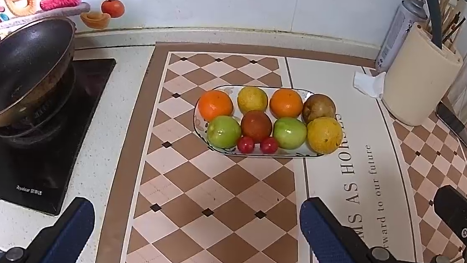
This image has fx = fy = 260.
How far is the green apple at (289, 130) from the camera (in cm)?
43.9
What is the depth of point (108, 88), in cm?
56.6
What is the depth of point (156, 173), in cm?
43.6
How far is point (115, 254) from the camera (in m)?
0.35
